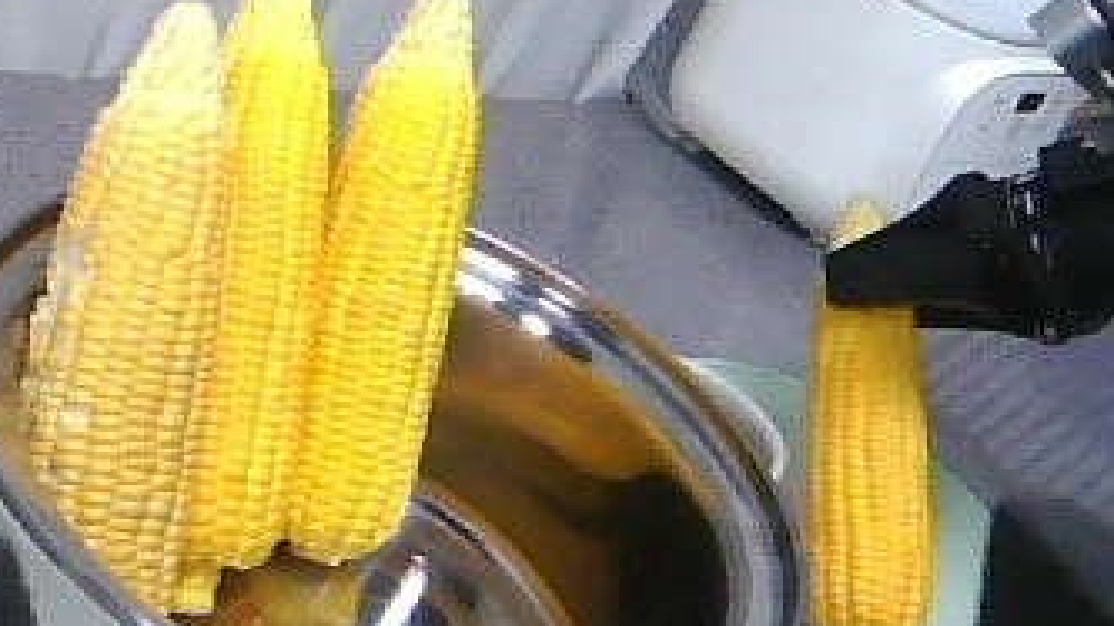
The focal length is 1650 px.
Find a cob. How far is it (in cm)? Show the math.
Location: (868, 480)
Edges: (811, 466), (928, 466)
Size in the image = 928 - 811 = 117 px
True size ≈ 4.6 cm
Distance = focal length · true size / size in the image = 1650 · 4.6 / 117 = 64.9 cm
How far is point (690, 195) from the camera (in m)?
1.036
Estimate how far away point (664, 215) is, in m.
0.992
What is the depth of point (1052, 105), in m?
1.012
